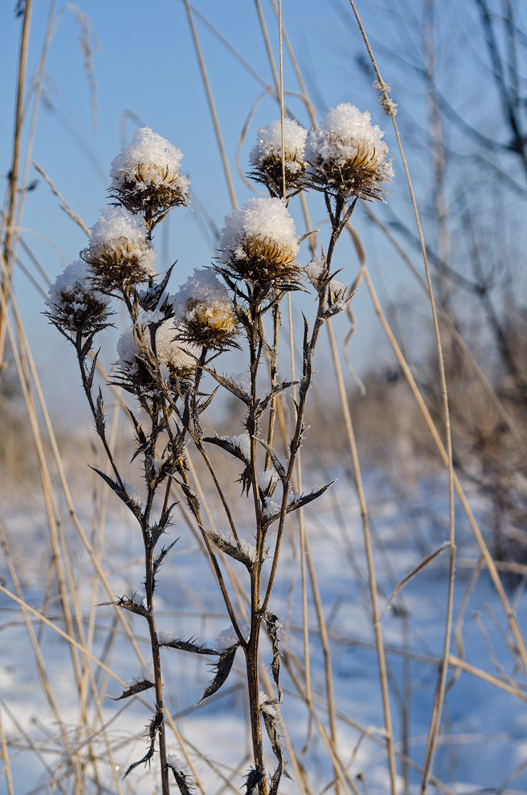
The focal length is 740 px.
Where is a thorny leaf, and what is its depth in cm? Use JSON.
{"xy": [275, 642], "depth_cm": 24.4}
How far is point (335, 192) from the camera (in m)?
0.267
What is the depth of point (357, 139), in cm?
25.5
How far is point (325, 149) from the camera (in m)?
0.255
